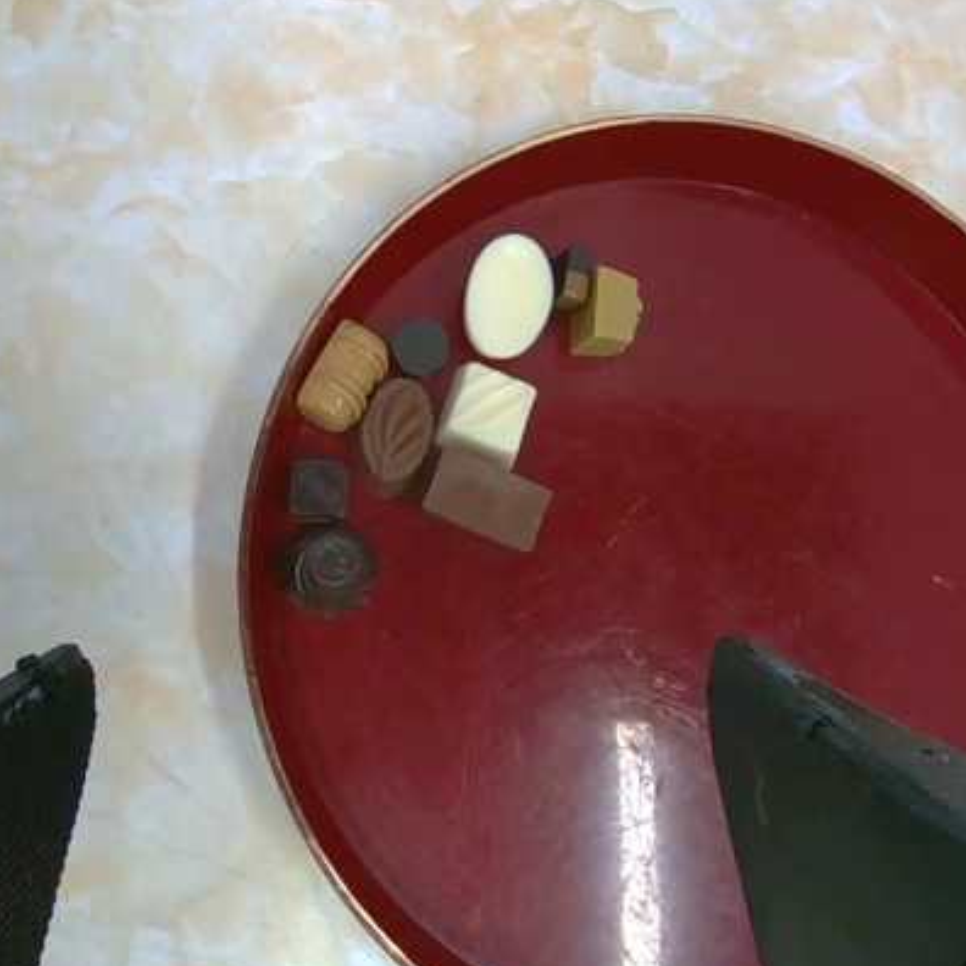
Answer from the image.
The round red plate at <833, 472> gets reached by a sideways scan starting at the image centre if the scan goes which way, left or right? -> right
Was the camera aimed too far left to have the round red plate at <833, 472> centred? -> yes
